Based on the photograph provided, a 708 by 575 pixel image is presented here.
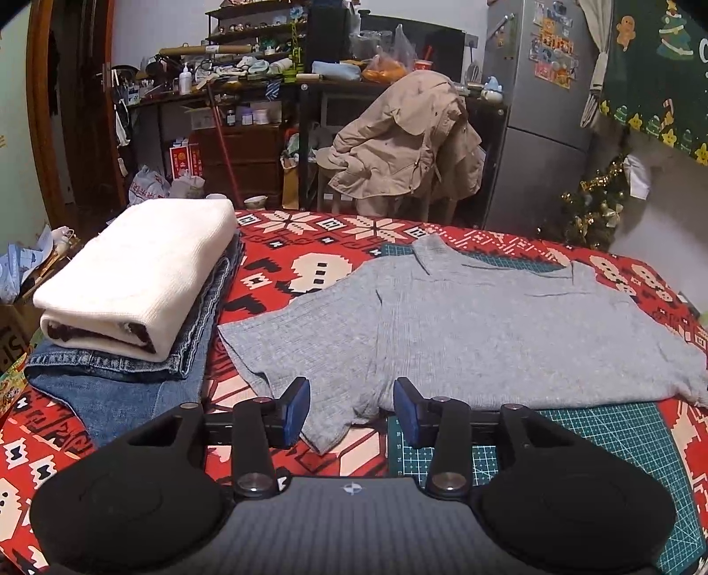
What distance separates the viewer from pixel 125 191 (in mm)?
1616

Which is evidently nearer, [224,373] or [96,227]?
[224,373]

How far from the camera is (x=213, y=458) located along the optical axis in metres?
0.189

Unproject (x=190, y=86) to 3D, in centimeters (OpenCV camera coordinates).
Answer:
(-90.0, -123.3, 134.6)

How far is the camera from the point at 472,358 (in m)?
0.269

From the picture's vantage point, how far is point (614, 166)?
1026 mm

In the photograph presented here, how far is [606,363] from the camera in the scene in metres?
0.266

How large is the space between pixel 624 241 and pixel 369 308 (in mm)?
1539

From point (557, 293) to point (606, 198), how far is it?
128.6cm

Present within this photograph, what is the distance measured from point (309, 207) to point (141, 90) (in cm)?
138.3

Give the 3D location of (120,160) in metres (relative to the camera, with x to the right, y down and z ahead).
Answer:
(-1.384, -0.886, 1.443)

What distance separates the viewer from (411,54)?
126.9 centimetres

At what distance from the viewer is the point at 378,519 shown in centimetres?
5.1

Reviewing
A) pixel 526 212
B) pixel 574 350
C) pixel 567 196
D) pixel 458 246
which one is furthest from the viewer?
pixel 526 212

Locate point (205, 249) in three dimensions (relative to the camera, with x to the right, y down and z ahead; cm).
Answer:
(-13.2, -5.4, 27.1)

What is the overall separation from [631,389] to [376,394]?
0.266m

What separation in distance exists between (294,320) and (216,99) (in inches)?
66.96

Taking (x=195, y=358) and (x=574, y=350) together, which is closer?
(x=195, y=358)

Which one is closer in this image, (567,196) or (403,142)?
(403,142)

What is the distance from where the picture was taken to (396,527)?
0.159 feet

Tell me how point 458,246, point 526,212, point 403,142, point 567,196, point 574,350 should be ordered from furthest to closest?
1. point 526,212
2. point 567,196
3. point 403,142
4. point 458,246
5. point 574,350

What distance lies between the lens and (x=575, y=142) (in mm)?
1221

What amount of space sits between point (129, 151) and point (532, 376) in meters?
2.247
